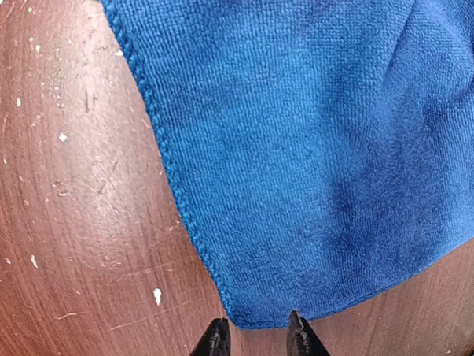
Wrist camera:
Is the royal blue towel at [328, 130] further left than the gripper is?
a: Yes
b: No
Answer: b
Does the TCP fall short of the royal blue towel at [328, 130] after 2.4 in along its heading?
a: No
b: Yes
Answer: a
